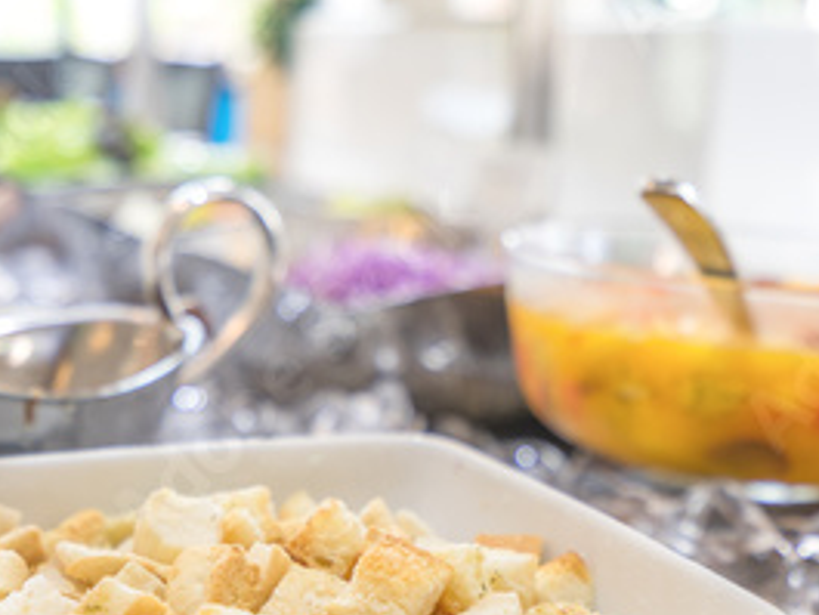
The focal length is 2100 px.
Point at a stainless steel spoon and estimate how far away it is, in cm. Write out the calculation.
Position in the image: (703, 248)
Edge pixels: (659, 180), (752, 335)
Size in the image = sqrt((752 - 659)^2 + (335 - 180)^2) = 181 px
True size ≈ 6.3 cm
Distance = focal length * true size / size in the image = 2100 * 6.3 / 181 = 73.1 cm
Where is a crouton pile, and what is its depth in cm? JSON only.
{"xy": [220, 610], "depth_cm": 51.2}
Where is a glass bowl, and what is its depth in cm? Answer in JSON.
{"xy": [721, 378], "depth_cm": 73.1}
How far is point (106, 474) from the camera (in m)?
0.63
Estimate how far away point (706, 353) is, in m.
0.73
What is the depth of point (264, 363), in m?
0.85
